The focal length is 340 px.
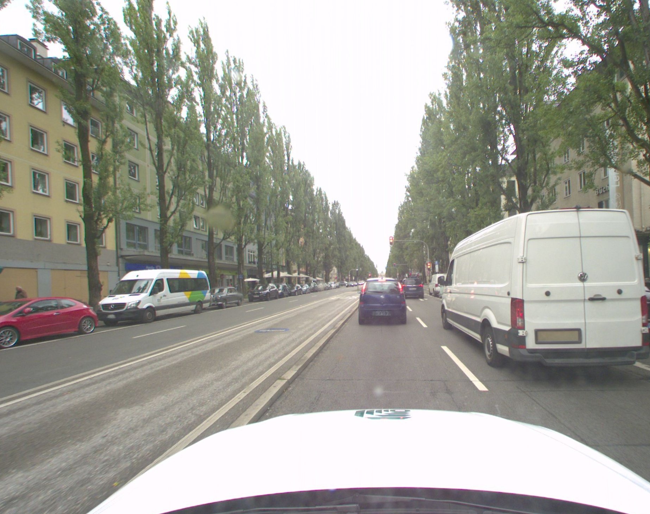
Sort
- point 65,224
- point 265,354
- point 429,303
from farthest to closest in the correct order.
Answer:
point 65,224, point 429,303, point 265,354

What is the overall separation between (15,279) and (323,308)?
19.4 m

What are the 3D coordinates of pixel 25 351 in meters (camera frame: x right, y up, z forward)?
(-7.54, -2.47, 9.99)

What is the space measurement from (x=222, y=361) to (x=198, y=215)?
135 ft

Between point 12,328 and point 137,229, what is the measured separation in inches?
1001

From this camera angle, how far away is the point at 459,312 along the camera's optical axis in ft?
25.4

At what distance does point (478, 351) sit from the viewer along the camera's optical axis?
21.0 ft

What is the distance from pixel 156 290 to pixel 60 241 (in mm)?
14088

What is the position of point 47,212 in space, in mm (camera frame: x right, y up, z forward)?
(-18129, 2773, 26391)

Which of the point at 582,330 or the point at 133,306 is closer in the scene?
the point at 582,330

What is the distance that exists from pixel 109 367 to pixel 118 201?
16694mm

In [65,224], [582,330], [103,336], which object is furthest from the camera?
[65,224]

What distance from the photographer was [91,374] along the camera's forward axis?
5.99 metres

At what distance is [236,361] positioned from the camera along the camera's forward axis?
6259 mm

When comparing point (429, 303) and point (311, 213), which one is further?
point (311, 213)

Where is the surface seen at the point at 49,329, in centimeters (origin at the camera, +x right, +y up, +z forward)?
(-891, -243, 1274)

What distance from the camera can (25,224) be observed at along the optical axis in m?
24.9

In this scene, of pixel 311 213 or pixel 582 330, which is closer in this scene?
pixel 582 330

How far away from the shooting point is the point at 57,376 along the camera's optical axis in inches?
261

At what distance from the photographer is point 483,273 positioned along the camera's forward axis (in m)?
5.98

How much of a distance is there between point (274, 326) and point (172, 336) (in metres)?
3.11

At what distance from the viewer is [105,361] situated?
784 centimetres

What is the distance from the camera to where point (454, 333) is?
875cm
